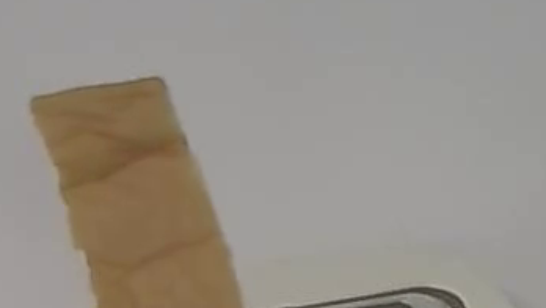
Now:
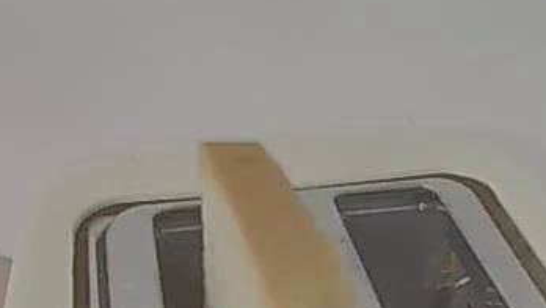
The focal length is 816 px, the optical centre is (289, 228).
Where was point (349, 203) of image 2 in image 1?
out of view
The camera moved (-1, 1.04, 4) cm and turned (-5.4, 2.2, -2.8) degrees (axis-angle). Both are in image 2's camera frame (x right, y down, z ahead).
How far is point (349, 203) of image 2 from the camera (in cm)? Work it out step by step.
Same point in image 1: out of view, so can't triangulate
Depth by eye ≈ 18.9 cm
